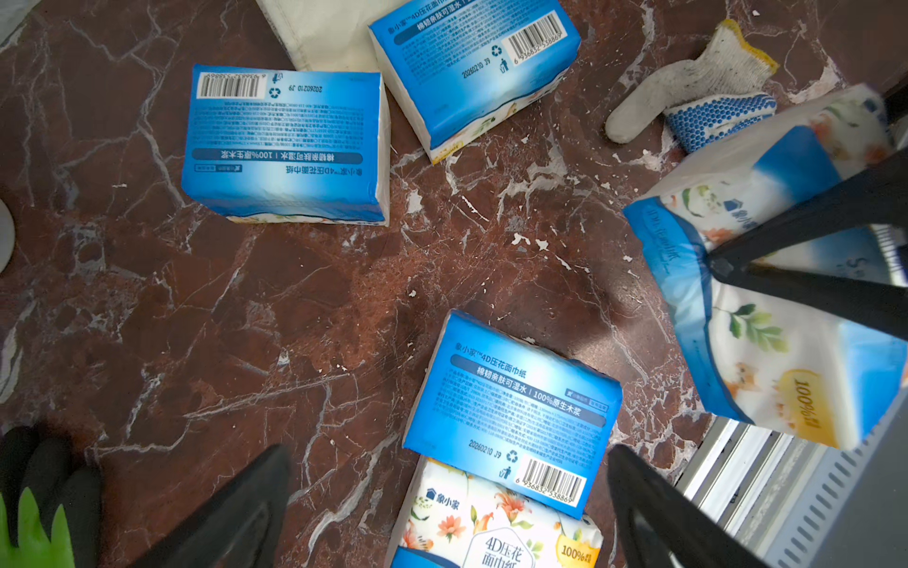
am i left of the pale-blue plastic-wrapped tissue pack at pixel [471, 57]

Yep

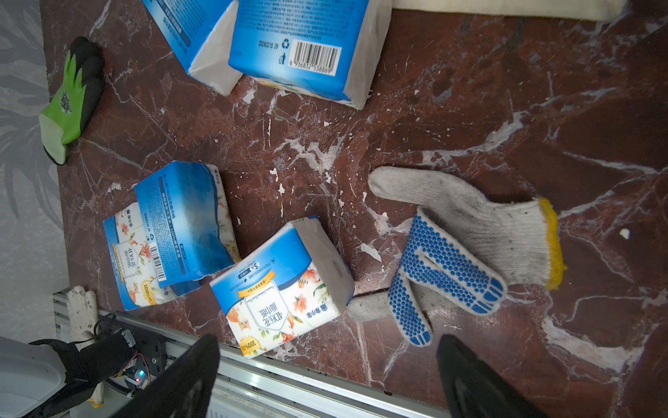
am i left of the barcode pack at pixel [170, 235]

Nope

